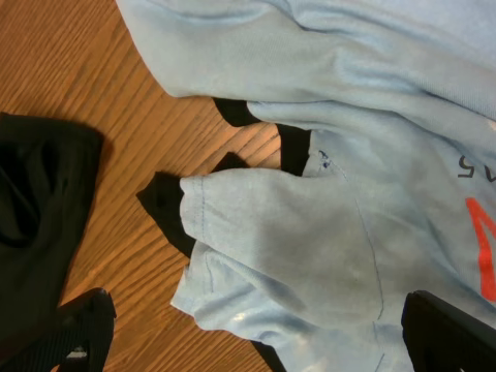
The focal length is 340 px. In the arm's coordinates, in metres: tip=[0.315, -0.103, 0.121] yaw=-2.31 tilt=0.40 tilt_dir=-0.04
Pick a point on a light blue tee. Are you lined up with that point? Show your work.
Light blue tee: at (436, 88)
Spot straight below the gripper: (303, 225)
Offset right in the image: about 0.064 m
Offset up in the image: about 0.073 m
Image right, in the arm's axes = (cos(yaw), sin(yaw)) = (cos(-2.31), sin(-2.31)) = (-0.674, -0.739)
Image up, in the arm's axes = (-sin(yaw), cos(yaw)) = (0.739, -0.674)
Move = offset right * image right + offset up * image up = 0.064 * (-0.674, -0.739) + 0.073 * (0.739, -0.674) = (0.011, -0.096) m
Goal = tip + move = (0.315, -0.103) + (0.011, -0.096) = (0.326, -0.199) m
Distance to move = sqrt(0.011^2 + (-0.096)^2) = 0.097 m
Lined up (within 0.02 m)? 0.097 >= 0.02, so no
